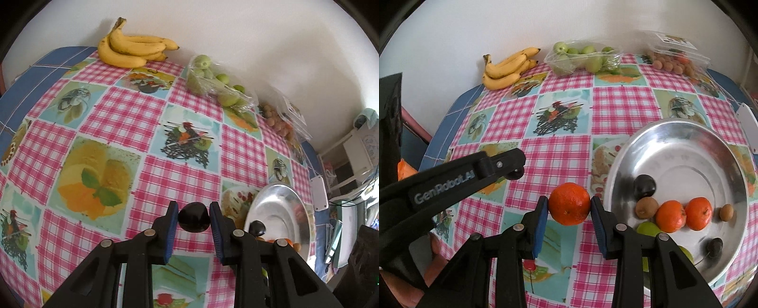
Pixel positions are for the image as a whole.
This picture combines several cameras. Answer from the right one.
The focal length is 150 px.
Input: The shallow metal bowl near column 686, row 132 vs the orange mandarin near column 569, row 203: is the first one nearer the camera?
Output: No.
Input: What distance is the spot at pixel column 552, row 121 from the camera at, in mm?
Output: 253 millimeters.
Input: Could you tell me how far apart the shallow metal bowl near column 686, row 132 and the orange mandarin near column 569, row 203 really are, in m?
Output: 0.194 meters.
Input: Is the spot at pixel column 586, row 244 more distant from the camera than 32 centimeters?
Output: No.
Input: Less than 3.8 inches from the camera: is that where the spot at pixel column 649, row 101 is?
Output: No.
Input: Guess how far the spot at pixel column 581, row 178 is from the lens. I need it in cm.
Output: 19.2 centimeters.
